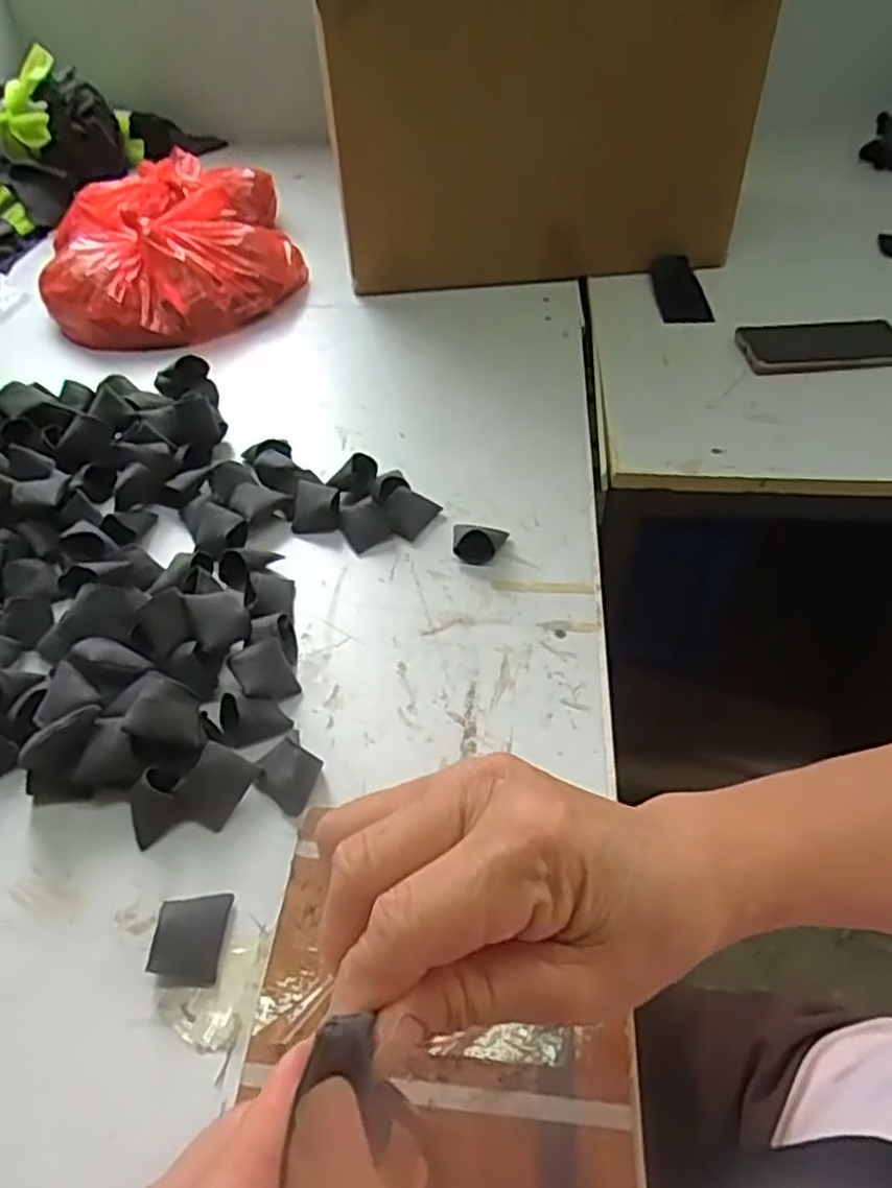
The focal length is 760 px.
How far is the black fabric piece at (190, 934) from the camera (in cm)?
39.9
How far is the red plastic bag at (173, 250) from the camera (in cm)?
91.6
